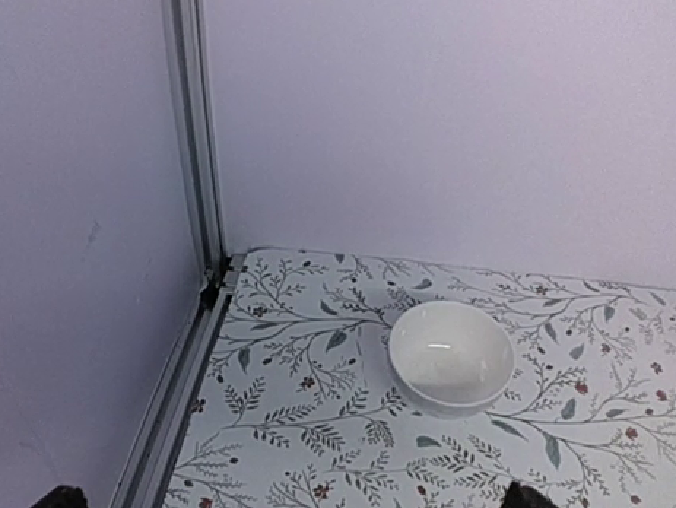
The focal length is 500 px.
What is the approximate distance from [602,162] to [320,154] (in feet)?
1.04

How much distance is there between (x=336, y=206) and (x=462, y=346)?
21.8cm

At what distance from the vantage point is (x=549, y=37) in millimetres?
426

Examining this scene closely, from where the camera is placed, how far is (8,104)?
0.762 ft

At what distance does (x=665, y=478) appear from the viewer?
385 mm

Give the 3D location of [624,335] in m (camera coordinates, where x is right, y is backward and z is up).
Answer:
(0.347, -0.530, -0.094)

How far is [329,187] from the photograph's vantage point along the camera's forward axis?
1.834ft

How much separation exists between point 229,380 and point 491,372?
0.25 metres

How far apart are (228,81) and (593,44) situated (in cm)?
37.3

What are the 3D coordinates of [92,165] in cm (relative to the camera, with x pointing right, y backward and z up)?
(-18.3, -33.9, 6.8)

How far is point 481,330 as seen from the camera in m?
0.46

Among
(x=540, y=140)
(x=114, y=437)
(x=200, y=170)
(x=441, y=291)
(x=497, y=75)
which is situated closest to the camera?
(x=114, y=437)

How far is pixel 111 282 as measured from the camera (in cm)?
38.4

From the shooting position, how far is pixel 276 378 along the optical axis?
1.535 ft

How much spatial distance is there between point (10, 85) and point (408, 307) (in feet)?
1.46

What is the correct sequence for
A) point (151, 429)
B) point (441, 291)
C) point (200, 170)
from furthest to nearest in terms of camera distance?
point (441, 291), point (200, 170), point (151, 429)

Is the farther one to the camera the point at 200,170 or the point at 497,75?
the point at 200,170

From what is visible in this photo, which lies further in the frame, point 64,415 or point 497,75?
point 497,75

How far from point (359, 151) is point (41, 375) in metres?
0.38

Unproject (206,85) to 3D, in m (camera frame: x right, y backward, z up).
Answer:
(-0.133, -0.482, 0.175)

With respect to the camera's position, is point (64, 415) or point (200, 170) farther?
point (200, 170)

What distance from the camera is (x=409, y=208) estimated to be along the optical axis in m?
0.56

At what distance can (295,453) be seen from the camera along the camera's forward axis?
408 mm
